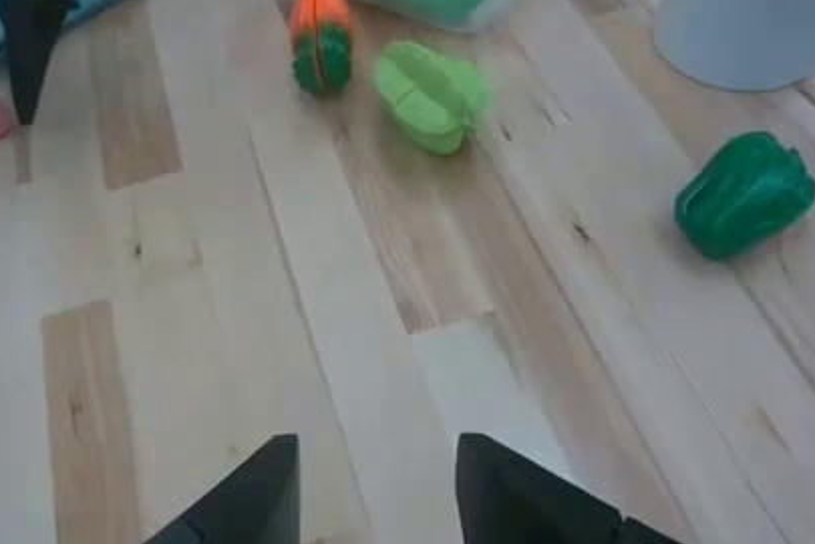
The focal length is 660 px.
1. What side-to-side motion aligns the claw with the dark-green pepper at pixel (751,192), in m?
Estimate: 0.181m right.
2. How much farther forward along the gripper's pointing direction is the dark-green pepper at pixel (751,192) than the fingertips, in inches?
Something like 7.8in.
